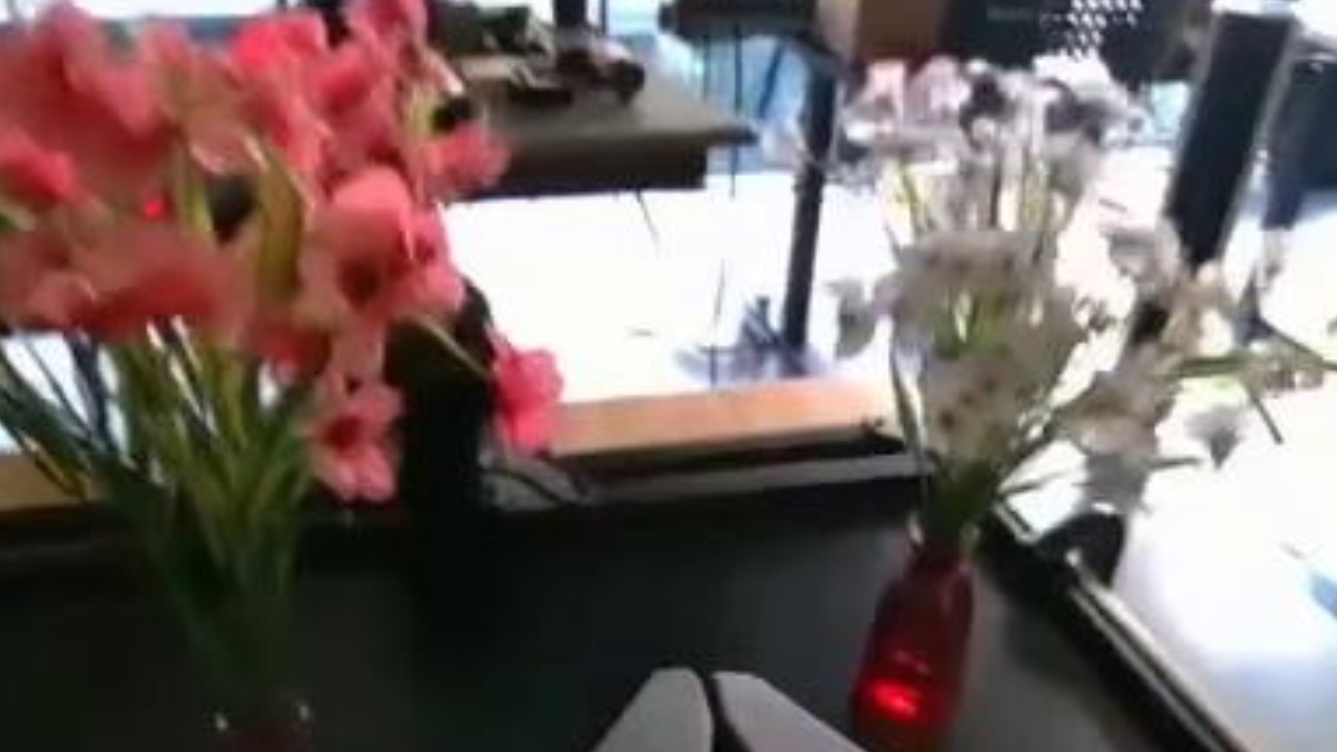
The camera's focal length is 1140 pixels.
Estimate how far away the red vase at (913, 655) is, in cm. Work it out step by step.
Physical size ≈ 5.5 cm
Opposite edges: (866, 641), (963, 670)
Apparent size = sqrt((963 - 866)^2 + (670 - 641)^2) = 101 px
Distance = focal length * physical size / apparent size = 1140 * 5.5 / 101 = 62.1 cm
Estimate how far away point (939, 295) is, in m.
0.46
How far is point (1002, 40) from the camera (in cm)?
226.2
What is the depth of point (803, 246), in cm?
288.3
